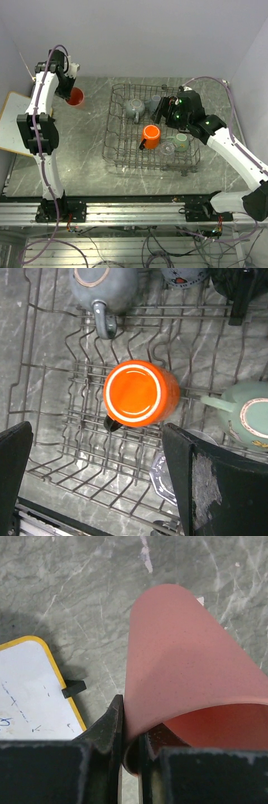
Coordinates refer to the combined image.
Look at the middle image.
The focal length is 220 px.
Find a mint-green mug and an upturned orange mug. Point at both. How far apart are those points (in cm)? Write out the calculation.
Mint-green mug: pixel (257, 414), depth ≈ 23.0 cm
Upturned orange mug: pixel (141, 392), depth ≈ 26.5 cm
Offset across the image ≈ 12.0 cm
Depth offset = 26.5 − 23.0 = 3.5 cm
Straight-line distance = √(offset across the image² + depth offset²) = √(12.0² + 3.5²) = 12.5 cm
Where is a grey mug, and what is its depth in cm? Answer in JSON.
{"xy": [104, 282], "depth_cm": 27.8}
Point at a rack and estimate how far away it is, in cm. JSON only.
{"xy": [29, 368], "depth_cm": 46.5}
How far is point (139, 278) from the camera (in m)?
0.35
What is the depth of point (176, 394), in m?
0.30
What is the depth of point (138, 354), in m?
0.36
